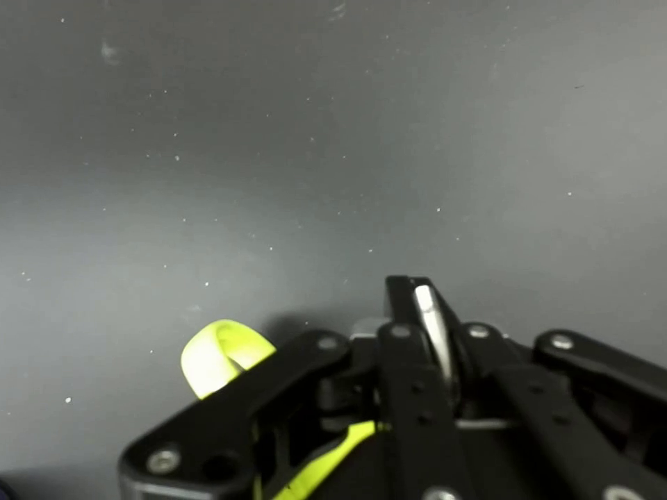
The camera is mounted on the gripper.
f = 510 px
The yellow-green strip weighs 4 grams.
<question>Does the spot at (259, 253) sit beyond the 20 cm mark from the camera? Write 1 for yes and 0 for no.</question>
<answer>1</answer>
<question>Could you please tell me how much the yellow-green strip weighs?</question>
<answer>The yellow-green strip weighs 4 grams.</answer>
<question>Depth estimate for the spot at (597, 104), please. Tell me briefly.</question>
<answer>Close to 25.5 cm.</answer>
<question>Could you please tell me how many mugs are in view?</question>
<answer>There are no mugs in view.</answer>
<question>distance from camera to the point at (204, 364)? Tell me briefly.</question>
<answer>It's about 18.5 cm away.</answer>
<question>Now determine: the point at (433, 316) or the spot at (97, 335), which is farther from the camera? Tell me briefly.</question>
<answer>The more distant is the spot at (97, 335).</answer>
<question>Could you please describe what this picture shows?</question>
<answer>A black mechanical gripper is over a dark grey, speckled surface, with a bright yellow-green strap-like item partly hidden beneath it.</answer>
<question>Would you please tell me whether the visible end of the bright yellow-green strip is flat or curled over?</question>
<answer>Curled over</answer>
